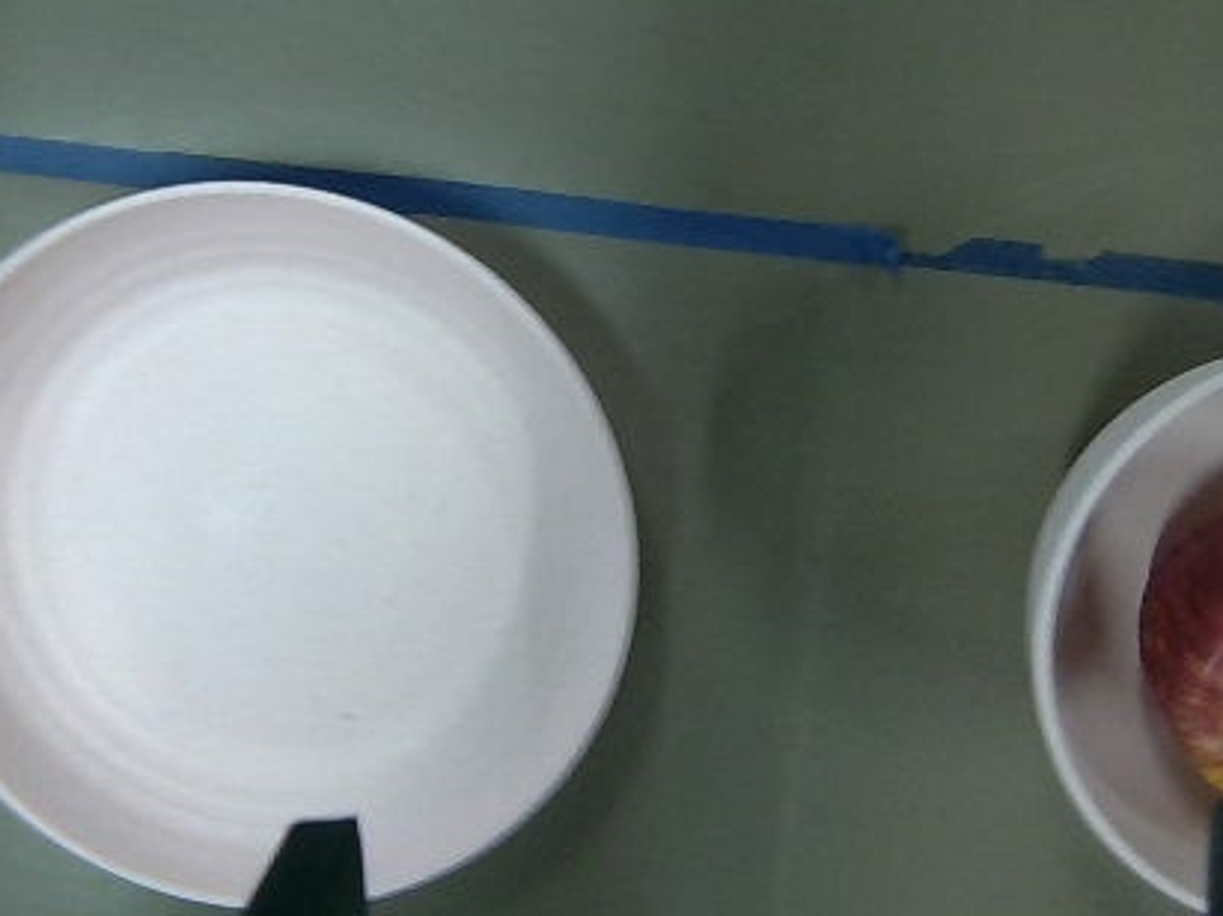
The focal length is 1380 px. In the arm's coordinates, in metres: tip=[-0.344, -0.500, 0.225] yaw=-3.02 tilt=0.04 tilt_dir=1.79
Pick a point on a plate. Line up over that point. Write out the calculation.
Plate: at (254, 513)
Where the gripper would land: (710, 437)
Offset right in the picture ≈ -0.127 m
Offset up in the picture ≈ -0.021 m
Picture right, in the arm's axes = (cos(yaw), sin(yaw)) = (cos(-3.02), sin(-3.02)) = (-0.993, -0.121)
Picture up, in the arm's axes = (-sin(yaw), cos(yaw)) = (0.121, -0.993)
Move = offset right × picture right + offset up × picture up = -0.127 × (-0.993, -0.121) + (-0.021) × (0.121, -0.993) = (0.124, 0.036) m
Target = tip + move = (-0.344, -0.500) + (0.124, 0.036) = (-0.220, -0.464) m
Distance to move = √(0.124² + 0.036²) = 0.129 m
Lined up to begin with (within 0.02 m)? 0.129 ≥ 0.02, so no
